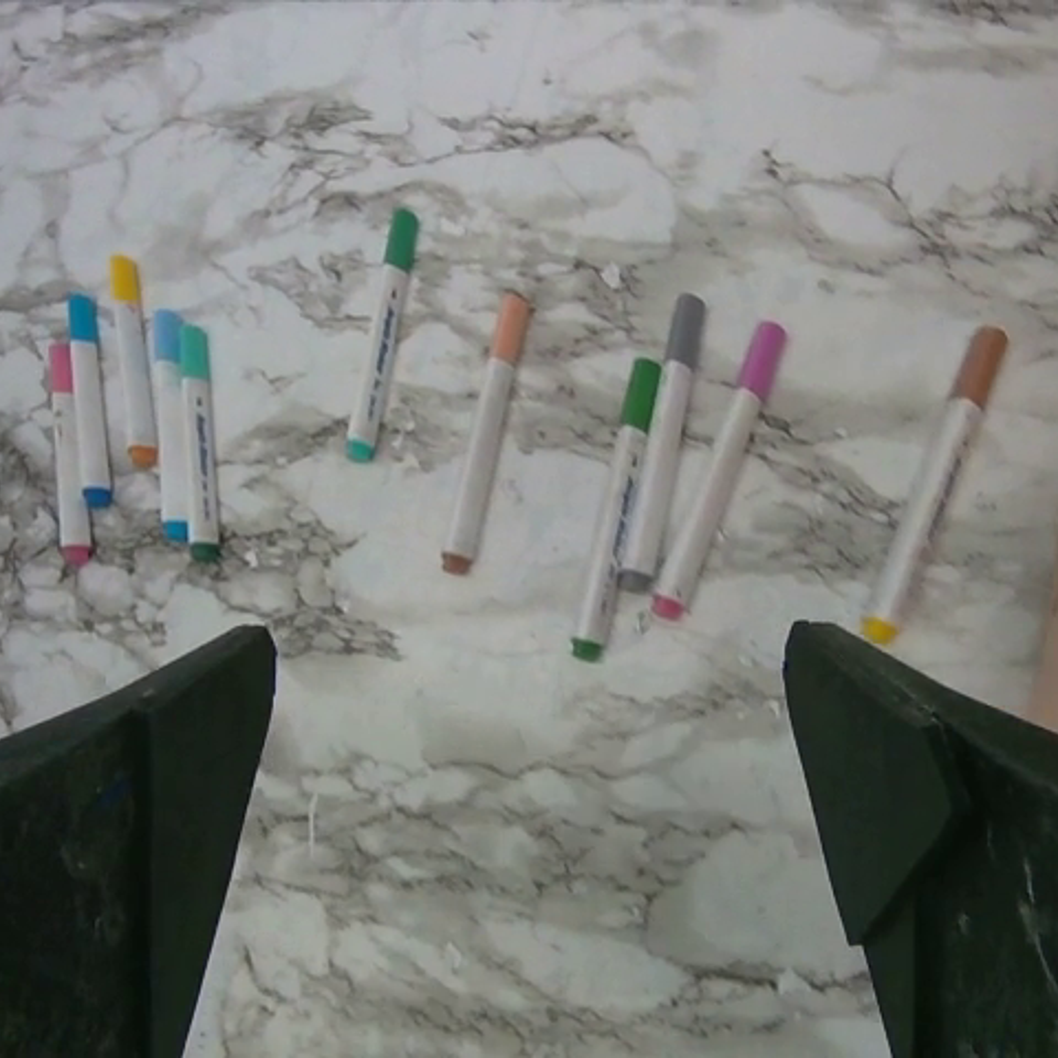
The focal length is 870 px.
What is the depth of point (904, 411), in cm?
32.6
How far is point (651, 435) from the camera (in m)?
0.343
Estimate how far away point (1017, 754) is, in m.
0.087
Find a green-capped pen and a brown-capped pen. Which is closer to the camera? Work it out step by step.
Green-capped pen: at (382, 331), depth ~ 39.4 cm
Brown-capped pen: at (933, 486), depth ~ 31.3 cm
Comparison: 31.3 < 39.4
Closer: brown-capped pen
